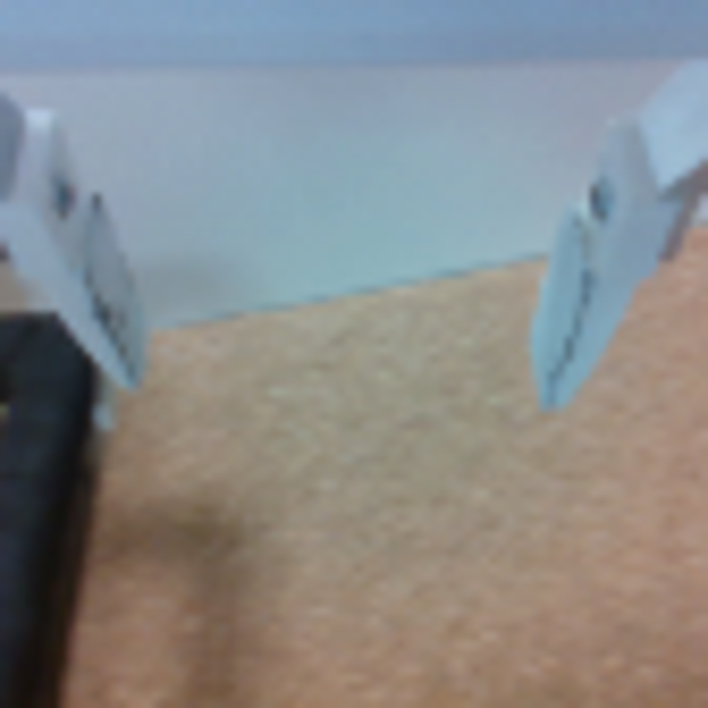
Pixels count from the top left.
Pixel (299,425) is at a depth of 55.4cm.
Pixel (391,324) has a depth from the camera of 58.9cm.
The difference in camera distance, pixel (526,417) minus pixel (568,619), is 7.4cm.
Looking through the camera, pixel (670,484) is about 47.5cm away.
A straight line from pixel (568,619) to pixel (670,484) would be 9.2cm long.
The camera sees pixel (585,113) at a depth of 52.8cm.
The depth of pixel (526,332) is 56.0cm.
